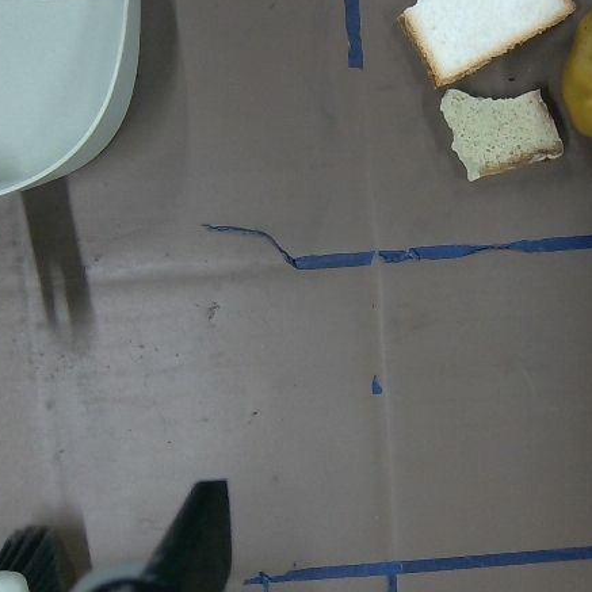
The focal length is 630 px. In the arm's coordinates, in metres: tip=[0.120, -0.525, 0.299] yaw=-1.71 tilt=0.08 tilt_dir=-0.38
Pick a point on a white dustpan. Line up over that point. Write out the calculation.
White dustpan: pixel (37, 35)
Where the gripper would land: (382, 330)
Offset right in the picture ≈ -0.237 m
Offset up in the picture ≈ 0.215 m
Picture right, in the arm's axes = (cos(yaw), sin(yaw)) = (cos(-1.71), sin(-1.71)) = (-0.139, -0.990)
Picture up, in the arm's axes = (-sin(yaw), cos(yaw)) = (0.990, -0.139)
Move = offset right × picture right + offset up × picture up = -0.237 × (-0.139, -0.990) + 0.215 × (0.990, -0.139) = (0.246, 0.205) m
New position = tip + move = (0.120, -0.525) + (0.246, 0.205) = (0.366, -0.320) m
Length of the move = √(0.246² + 0.205²) = 0.320 m
Already lined up (within 0.02 m)? 0.320 ≥ 0.02, so no
